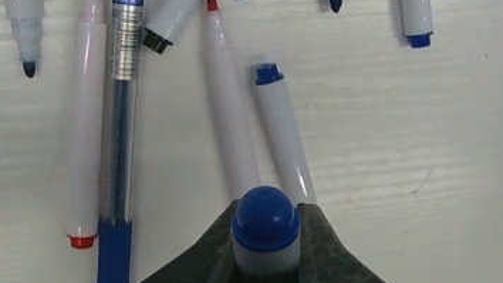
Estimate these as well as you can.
Seen from the camera, the blue cap @ (267, 219) lies at a depth of 10.2 centimeters.
To fit around the blue cap @ (267, 219), the fingers should spread 1.2 centimeters.
